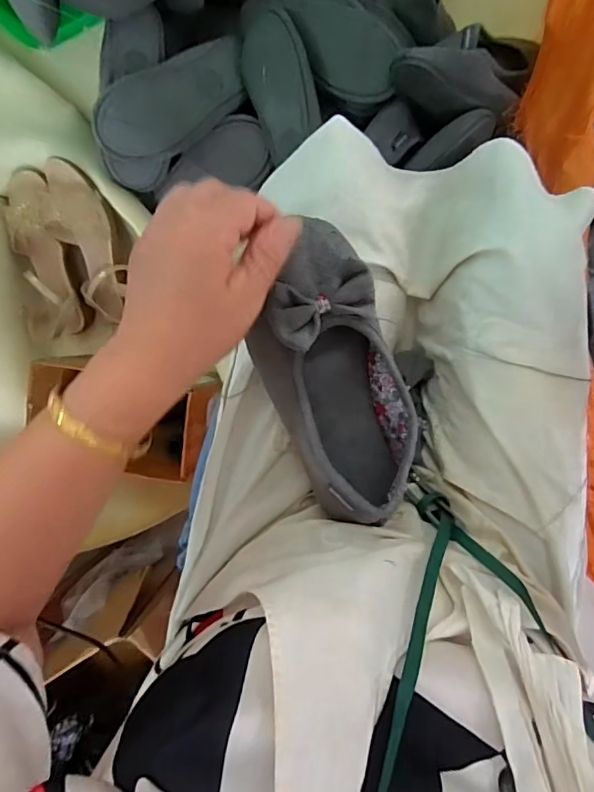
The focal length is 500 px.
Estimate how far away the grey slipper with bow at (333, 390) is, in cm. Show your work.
Endpoints: (301, 224), (396, 510)
Physical size ≈ 21.8 cm
Size in the image = √((396 - 301)² + (510 - 224)²) = 301 px
Depth = focal length · physical size / size in the image = 500 · 21.8 / 301 = 36.2 cm
